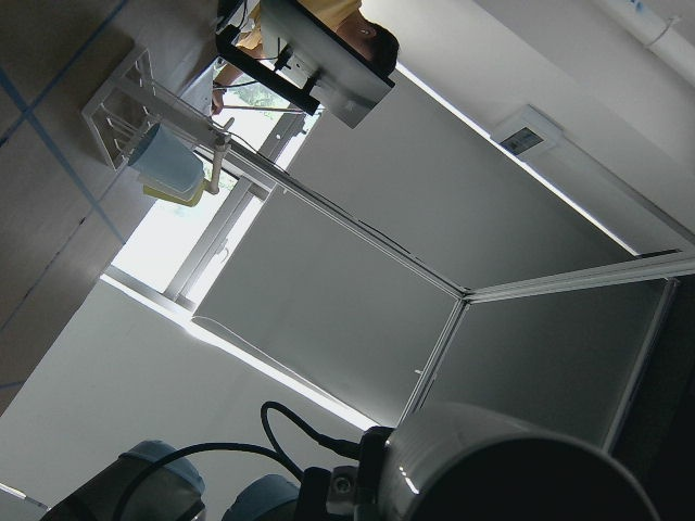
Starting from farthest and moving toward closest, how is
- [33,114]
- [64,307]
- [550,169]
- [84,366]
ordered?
1. [550,169]
2. [84,366]
3. [64,307]
4. [33,114]

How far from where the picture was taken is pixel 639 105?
2.281 metres

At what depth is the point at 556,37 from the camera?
7.262 feet

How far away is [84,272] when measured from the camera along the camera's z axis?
1.117 metres

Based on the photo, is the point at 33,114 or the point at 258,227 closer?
the point at 33,114

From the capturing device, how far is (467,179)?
2960 millimetres

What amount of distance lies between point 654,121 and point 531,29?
708mm

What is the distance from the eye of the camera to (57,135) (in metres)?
0.646

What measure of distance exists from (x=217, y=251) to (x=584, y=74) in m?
1.987

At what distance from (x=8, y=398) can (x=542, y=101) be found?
241.1cm

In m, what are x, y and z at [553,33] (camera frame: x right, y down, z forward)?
(0.901, -1.012, 2.212)

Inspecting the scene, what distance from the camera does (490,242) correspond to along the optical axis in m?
2.968

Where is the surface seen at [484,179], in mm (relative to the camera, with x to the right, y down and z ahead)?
(808, -496, 2984)

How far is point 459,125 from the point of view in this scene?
2.975 m

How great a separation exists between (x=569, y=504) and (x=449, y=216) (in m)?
2.776

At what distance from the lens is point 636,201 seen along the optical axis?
2.659 m

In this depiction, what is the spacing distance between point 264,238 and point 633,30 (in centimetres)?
196.6

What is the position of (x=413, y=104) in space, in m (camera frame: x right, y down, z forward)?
(0.377, -0.919, 2.922)

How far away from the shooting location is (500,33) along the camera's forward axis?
2.212 m

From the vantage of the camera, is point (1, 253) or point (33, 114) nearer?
point (33, 114)

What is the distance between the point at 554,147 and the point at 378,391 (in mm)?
1565

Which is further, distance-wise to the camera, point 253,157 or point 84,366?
point 84,366

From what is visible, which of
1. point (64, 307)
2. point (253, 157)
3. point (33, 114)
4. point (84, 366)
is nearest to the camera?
point (33, 114)
